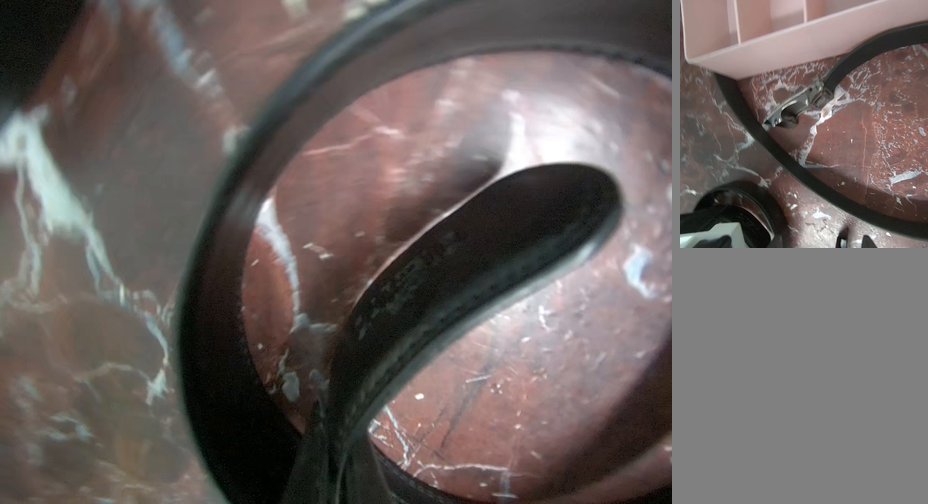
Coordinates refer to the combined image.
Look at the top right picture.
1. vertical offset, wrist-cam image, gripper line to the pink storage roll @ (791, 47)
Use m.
0.093 m up
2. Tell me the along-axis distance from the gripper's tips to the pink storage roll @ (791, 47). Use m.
approximately 0.139 m
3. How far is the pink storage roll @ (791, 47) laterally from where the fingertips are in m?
0.031 m left
